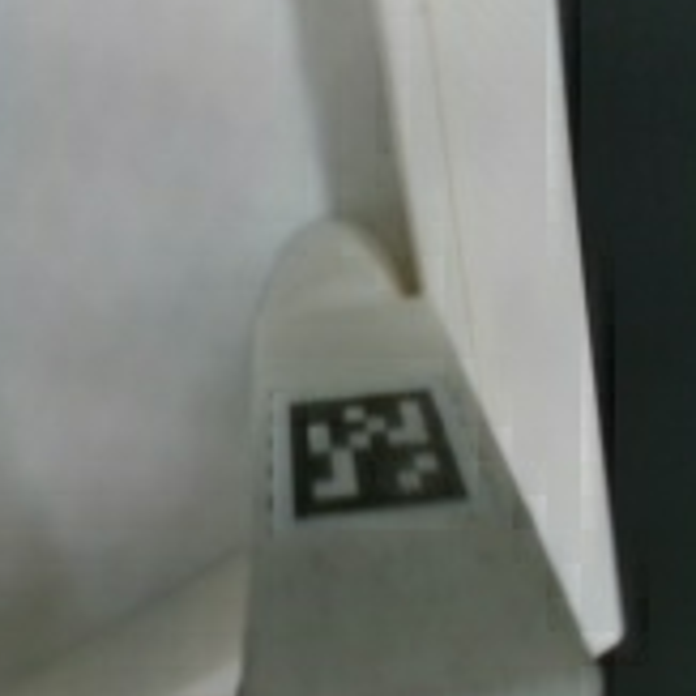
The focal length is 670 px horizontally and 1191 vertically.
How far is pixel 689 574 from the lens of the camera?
16.7 cm

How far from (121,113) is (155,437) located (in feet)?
0.130

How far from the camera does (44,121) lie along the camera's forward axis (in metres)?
0.136

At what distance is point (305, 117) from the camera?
0.455ft

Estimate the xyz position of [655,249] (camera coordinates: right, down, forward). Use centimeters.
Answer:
(6.8, -1.2, 15.1)

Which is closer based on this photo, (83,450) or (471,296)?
(471,296)

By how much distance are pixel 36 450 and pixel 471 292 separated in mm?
96

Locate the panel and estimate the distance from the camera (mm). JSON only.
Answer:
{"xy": [78, 258], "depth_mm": 141}

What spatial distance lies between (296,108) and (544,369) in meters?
0.057

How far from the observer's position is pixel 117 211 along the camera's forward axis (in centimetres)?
14.0

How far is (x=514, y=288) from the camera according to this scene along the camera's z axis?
0.121 m

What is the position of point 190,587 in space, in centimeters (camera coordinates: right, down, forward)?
(-3.6, 3.1, 15.4)

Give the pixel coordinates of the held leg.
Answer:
(399, 557)

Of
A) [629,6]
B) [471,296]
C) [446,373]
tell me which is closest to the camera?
[446,373]

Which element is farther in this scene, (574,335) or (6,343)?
(6,343)

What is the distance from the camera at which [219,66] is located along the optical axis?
136mm

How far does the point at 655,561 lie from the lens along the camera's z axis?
0.166 meters

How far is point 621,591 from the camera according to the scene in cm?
16.7
